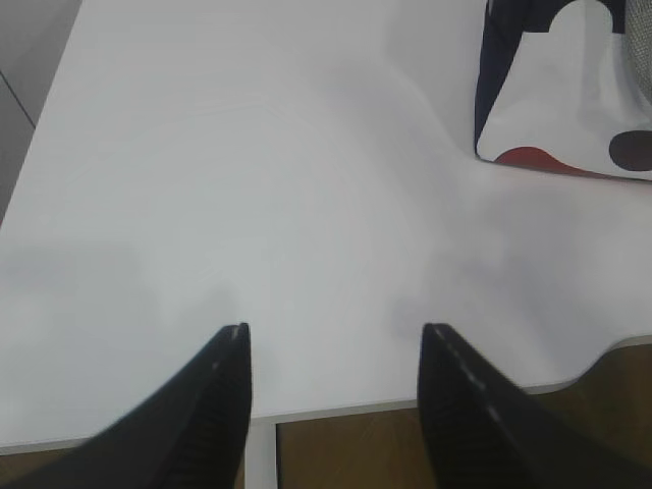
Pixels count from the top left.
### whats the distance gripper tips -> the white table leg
I'd put it at 23.2 cm.

